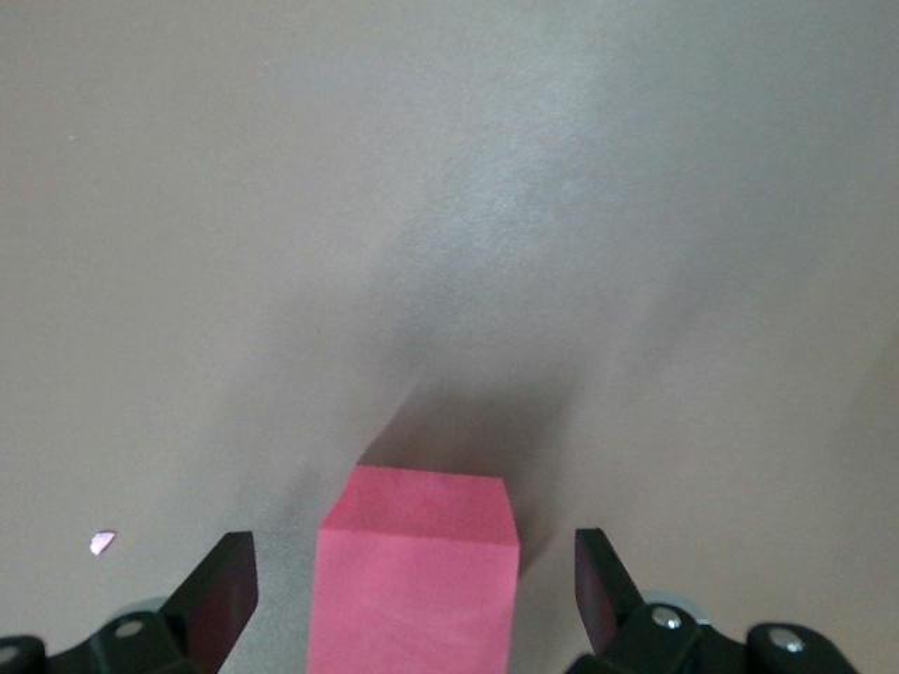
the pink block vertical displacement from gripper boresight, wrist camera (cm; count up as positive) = -0.2
